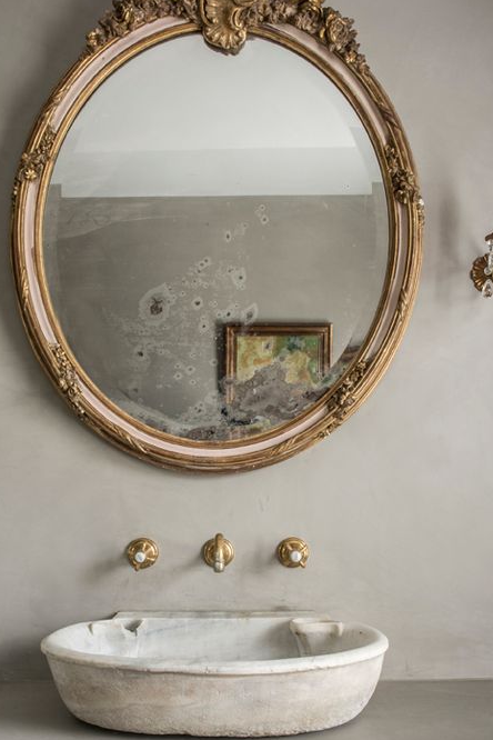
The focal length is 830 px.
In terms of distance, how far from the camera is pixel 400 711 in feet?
4.34

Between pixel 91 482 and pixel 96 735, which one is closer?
pixel 96 735

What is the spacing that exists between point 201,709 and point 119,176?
3.18 ft

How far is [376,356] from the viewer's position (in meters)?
1.56

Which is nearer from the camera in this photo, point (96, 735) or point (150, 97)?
point (96, 735)

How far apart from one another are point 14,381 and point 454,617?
37.5 inches

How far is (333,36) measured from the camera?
5.25 feet

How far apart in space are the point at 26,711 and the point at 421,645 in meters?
0.74

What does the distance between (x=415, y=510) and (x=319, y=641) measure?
1.08 ft

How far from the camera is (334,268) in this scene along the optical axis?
1590 millimetres

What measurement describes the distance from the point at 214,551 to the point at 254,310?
45 centimetres

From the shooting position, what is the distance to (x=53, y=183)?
1.58m

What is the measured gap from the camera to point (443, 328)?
5.29ft

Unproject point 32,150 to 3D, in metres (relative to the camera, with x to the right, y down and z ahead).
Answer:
(-0.39, -0.40, 1.57)

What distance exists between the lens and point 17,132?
5.32 feet

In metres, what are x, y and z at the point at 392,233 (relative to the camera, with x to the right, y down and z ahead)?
(0.27, -0.25, 1.60)

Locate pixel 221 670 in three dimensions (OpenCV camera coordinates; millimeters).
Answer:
(-35, 420, 1125)

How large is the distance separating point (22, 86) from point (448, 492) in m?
1.12

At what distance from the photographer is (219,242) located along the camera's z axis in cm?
158

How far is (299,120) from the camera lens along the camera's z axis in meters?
1.61

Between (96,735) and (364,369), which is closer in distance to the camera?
(96,735)
